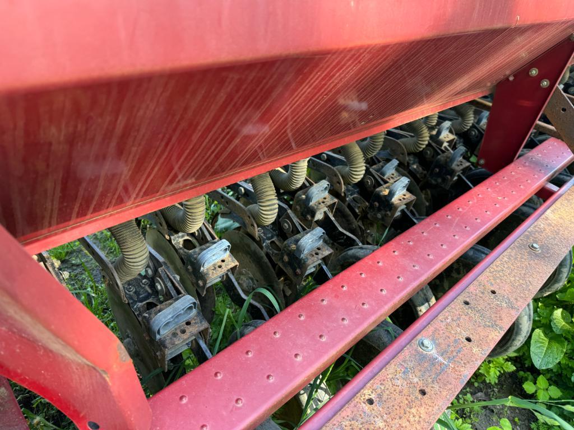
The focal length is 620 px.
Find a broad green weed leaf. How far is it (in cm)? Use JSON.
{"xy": [546, 349], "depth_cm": 151.2}
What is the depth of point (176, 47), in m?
0.68
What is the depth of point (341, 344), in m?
0.97
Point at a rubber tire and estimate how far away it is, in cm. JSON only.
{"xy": [515, 334], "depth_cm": 135.0}
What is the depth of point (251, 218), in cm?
134.3
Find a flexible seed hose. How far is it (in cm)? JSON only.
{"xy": [129, 251], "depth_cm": 112.3}
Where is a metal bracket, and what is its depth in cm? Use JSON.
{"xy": [103, 265], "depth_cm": 117.4}
